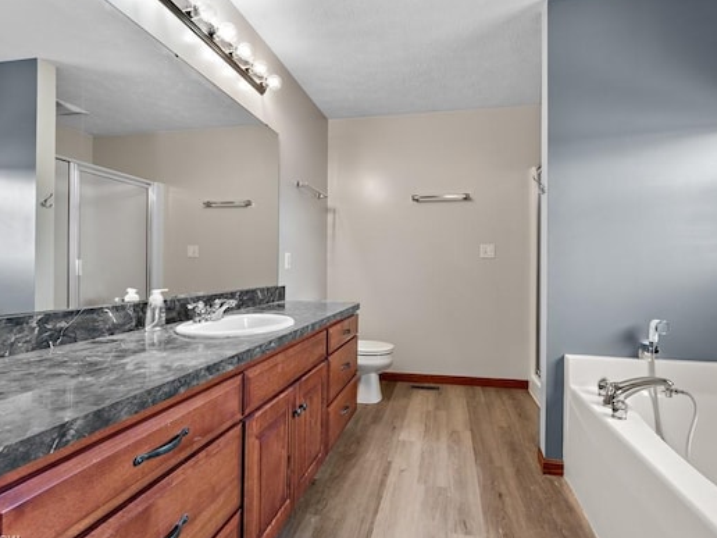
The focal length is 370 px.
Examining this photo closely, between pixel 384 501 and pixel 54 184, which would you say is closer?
pixel 54 184

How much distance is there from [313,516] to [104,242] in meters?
1.35

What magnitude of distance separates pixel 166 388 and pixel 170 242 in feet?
3.35

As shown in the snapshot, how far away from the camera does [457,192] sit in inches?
124

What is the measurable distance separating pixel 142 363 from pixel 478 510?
146 centimetres

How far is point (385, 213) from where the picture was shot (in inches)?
131

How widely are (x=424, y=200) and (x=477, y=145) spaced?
2.17 ft

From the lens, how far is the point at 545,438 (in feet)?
6.02

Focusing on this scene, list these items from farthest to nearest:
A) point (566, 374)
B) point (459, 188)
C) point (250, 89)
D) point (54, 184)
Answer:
1. point (459, 188)
2. point (250, 89)
3. point (566, 374)
4. point (54, 184)

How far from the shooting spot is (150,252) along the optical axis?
1.59 meters

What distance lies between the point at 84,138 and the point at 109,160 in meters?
0.11

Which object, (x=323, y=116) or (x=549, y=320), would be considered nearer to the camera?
(x=549, y=320)

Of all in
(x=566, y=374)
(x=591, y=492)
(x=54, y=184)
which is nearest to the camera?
(x=54, y=184)

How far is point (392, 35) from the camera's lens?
212 cm

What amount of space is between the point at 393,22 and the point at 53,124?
1.68 metres

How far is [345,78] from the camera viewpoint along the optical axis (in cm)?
266

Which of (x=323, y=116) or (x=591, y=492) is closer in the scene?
(x=591, y=492)

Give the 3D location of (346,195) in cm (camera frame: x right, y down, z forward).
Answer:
(-9, -69, 341)

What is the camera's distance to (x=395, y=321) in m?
3.31

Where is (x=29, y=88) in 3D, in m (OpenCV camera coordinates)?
(-0.90, -0.50, 1.09)

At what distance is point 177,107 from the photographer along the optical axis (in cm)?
167

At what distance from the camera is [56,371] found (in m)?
0.91

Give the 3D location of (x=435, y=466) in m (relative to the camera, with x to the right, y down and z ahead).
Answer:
(0.41, 1.03, 1.92)
